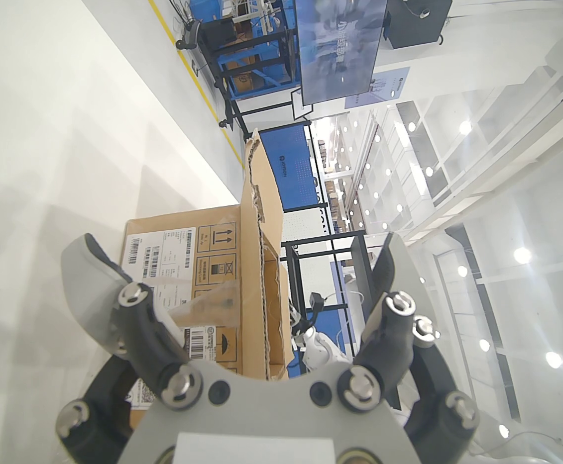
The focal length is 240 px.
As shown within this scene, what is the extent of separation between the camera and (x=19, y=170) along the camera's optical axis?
0.177 m

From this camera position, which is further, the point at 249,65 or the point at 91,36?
the point at 249,65

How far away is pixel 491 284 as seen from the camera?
427.2 cm

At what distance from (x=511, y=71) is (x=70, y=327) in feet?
16.859

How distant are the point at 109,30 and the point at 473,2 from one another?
14.417 ft

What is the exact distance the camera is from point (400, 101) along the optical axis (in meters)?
3.584

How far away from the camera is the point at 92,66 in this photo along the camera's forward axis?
0.264 metres

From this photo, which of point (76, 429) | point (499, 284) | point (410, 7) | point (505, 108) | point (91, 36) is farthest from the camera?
point (499, 284)

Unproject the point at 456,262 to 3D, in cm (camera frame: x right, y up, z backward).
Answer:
(360.3, -63.4, -492.8)

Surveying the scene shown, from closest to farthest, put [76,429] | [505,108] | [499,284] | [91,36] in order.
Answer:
1. [76,429]
2. [91,36]
3. [505,108]
4. [499,284]

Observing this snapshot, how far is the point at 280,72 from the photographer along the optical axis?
110.52 inches

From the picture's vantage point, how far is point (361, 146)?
532.8 centimetres

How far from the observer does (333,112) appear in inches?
141.26

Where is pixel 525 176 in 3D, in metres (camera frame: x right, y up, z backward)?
(3.970, 0.892, -3.735)

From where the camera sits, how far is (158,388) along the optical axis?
6.3 centimetres

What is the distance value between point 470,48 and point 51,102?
172.72 inches

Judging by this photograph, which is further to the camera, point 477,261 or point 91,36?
point 477,261

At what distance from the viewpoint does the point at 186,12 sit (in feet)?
7.114

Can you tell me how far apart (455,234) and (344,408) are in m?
6.095

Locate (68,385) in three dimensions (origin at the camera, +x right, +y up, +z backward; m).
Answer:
(-0.192, -0.139, -0.195)

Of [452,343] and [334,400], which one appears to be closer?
[334,400]

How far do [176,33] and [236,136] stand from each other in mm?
1573

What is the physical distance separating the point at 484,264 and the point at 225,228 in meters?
5.592
